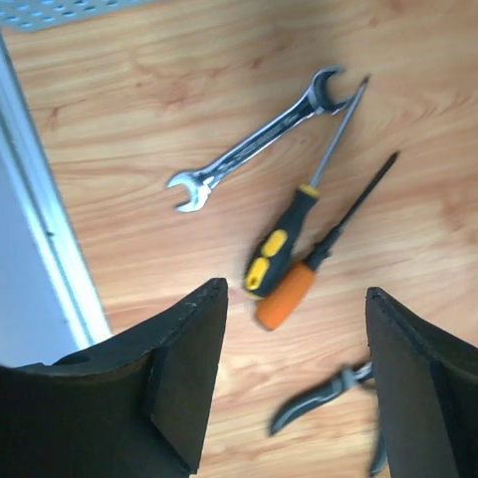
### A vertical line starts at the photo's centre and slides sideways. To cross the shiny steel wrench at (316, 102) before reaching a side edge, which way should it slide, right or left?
right

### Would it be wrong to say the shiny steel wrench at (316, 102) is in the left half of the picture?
yes

